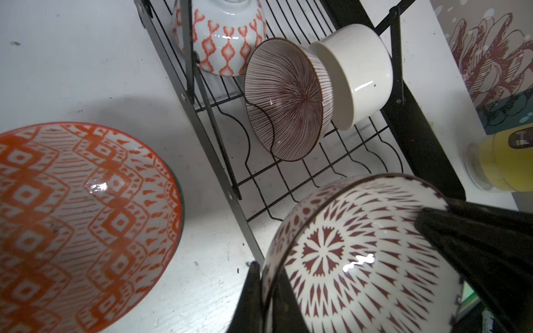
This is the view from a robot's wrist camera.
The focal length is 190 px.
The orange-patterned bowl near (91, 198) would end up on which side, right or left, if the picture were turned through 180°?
right
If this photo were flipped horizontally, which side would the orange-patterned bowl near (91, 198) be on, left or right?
right
